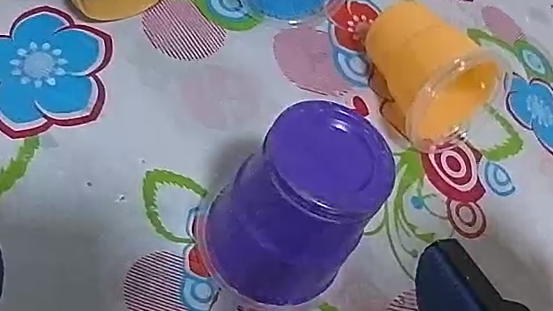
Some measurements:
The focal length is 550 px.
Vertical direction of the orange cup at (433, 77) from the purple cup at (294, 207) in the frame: up
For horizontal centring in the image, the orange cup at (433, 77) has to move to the left.
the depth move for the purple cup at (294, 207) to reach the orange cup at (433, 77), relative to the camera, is farther
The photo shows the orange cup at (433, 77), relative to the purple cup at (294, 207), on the right.
